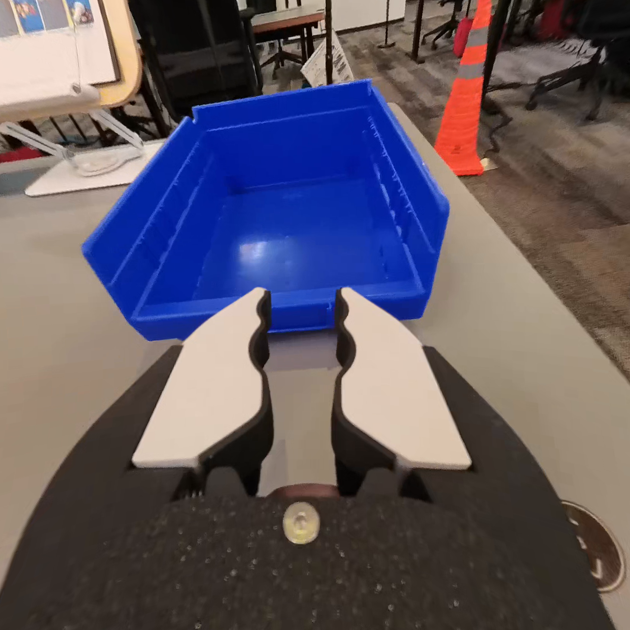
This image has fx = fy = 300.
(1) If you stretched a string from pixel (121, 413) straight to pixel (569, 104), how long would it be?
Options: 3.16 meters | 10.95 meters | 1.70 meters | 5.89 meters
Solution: 3.16 meters
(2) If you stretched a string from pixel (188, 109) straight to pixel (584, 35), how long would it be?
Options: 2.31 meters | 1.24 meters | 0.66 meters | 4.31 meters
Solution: 2.31 meters
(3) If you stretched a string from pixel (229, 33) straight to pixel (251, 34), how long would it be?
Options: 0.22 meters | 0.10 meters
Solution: 0.22 meters
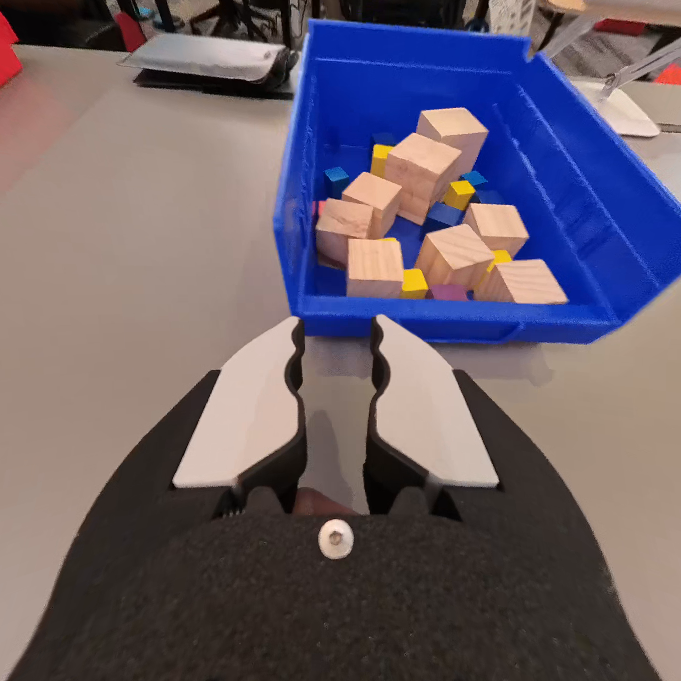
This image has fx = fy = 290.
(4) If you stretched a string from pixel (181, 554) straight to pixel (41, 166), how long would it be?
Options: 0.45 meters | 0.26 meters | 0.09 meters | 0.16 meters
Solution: 0.45 meters
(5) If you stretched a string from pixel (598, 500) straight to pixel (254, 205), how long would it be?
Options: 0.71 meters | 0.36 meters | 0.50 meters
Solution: 0.36 meters
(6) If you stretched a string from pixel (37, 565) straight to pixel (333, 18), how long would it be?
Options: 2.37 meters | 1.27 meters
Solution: 2.37 meters
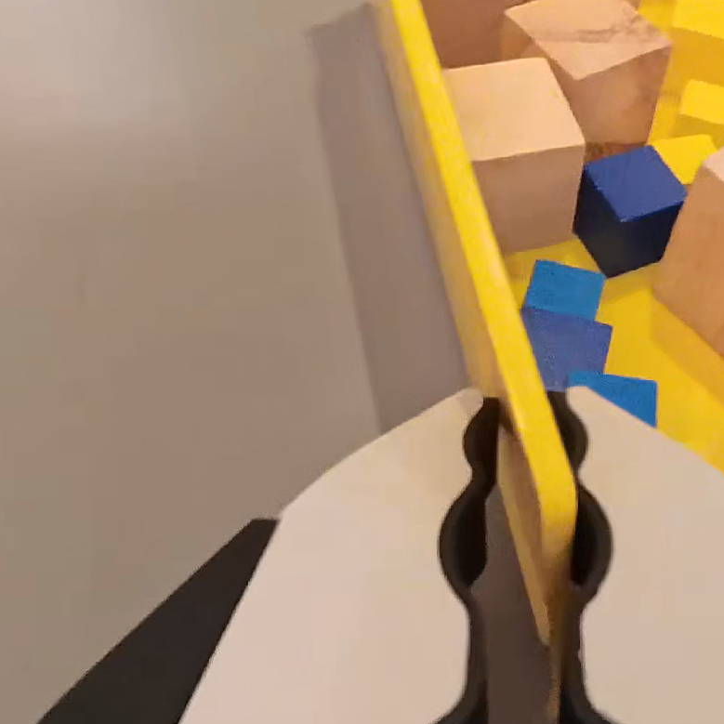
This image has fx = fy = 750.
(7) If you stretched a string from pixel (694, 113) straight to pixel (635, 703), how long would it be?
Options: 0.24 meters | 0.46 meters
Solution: 0.24 meters
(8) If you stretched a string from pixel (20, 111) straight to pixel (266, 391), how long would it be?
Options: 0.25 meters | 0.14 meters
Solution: 0.14 meters
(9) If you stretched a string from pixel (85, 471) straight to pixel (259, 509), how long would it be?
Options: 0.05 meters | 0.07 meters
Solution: 0.05 meters
